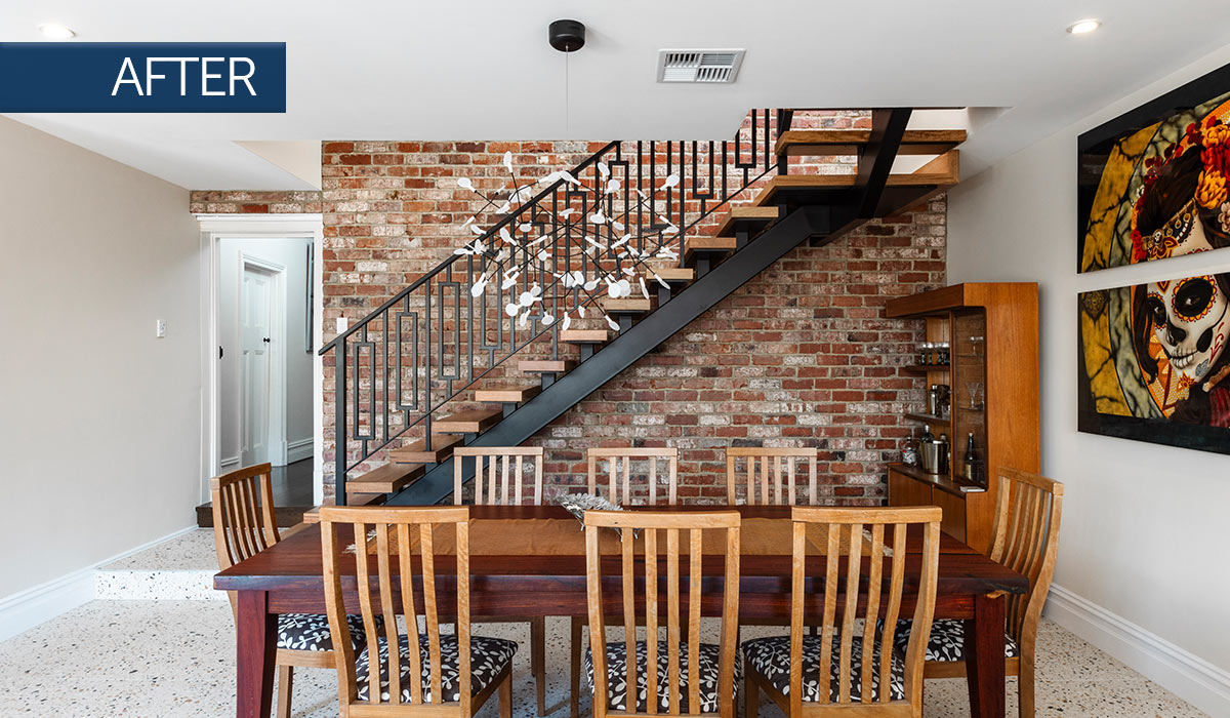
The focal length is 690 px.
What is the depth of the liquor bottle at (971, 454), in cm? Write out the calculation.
Opposite edges: (972, 432), (972, 482)
Physical span ≈ 28.6 cm
Apparent span = 482 − 432 = 50 px
Depth = focal length × physical span / apparent span = 690 × 28.6 / 50 = 394.7 cm
